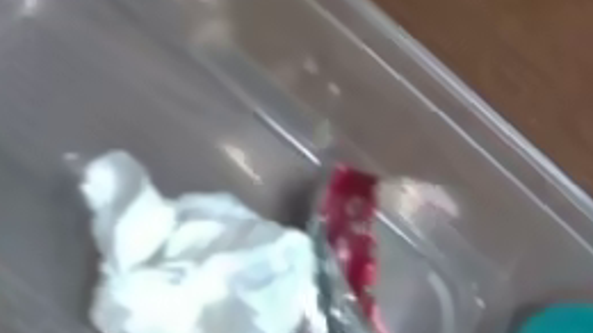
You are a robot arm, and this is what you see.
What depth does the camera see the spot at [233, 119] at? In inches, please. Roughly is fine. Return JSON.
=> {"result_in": 14}
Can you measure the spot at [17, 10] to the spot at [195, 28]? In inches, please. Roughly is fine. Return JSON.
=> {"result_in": 3}
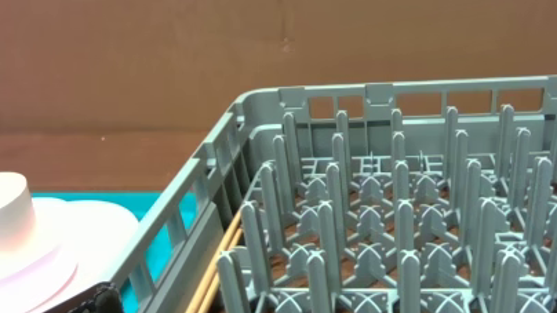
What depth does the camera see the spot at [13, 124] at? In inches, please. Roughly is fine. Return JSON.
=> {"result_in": 30}
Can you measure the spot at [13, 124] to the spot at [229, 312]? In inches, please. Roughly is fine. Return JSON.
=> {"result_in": 25}
